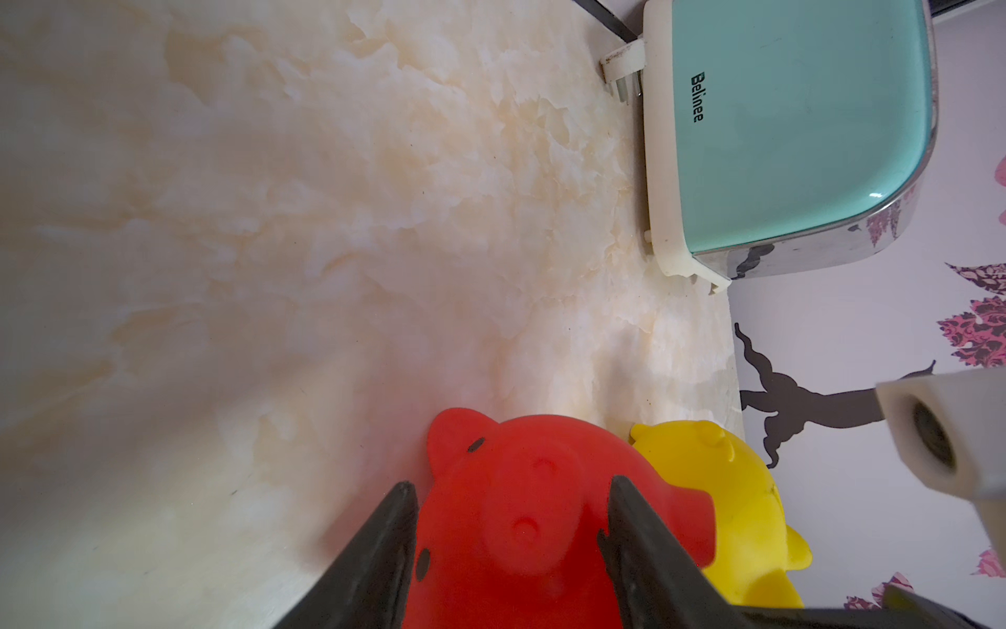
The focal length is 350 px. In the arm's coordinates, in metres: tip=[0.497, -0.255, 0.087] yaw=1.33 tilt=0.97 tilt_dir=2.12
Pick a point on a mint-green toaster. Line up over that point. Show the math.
Mint-green toaster: pixel (791, 90)
Where the gripper would land: (384, 454)
Gap right in the image ≈ 0.264 m
Gap up in the image ≈ 0.234 m
Image right, in the arm's axes = (cos(yaw), sin(yaw)) = (cos(1.33), sin(1.33)) = (0.238, 0.971)
Image up, in the arm's axes = (-sin(yaw), cos(yaw)) = (-0.971, 0.238)
Move = gap right * image right + gap up * image up = 0.264 * (0.238, 0.971) + 0.234 * (-0.971, 0.238) = (-0.164, 0.312) m
New position = tip + move = (0.497, -0.255) + (-0.164, 0.312) = (0.333, 0.057) m
Length of the move = sqrt((-0.164)^2 + 0.312^2) = 0.352 m
Lined up before moving (within 0.02 m)? 0.352 >= 0.02, so no
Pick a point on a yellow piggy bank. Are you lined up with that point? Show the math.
Yellow piggy bank: pixel (697, 455)
Where the gripper would land: (384, 454)
Gap right in the image ≈ 0.190 m
Gap up in the image ≈ -0.022 m
Image right, in the arm's axes = (cos(yaw), sin(yaw)) = (cos(1.33), sin(1.33)) = (0.238, 0.971)
Image up, in the arm's axes = (-sin(yaw), cos(yaw)) = (-0.971, 0.238)
Move = gap right * image right + gap up * image up = 0.190 * (0.238, 0.971) + (-0.022) * (-0.971, 0.238) = (0.067, 0.179) m
New position = tip + move = (0.497, -0.255) + (0.067, 0.179) = (0.564, -0.076) m
Length of the move = sqrt(0.067^2 + 0.179^2) = 0.191 m
Lined up (within 0.02 m)? 0.191 >= 0.02, so no
